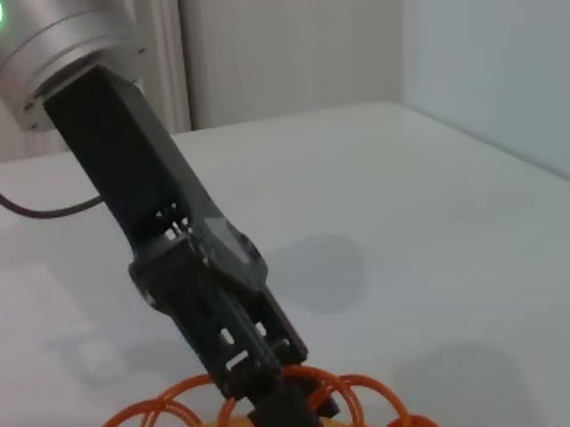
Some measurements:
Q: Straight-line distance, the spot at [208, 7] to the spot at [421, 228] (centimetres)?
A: Just about 129.9 cm.
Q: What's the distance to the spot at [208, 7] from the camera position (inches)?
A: 72.3 in from the camera.
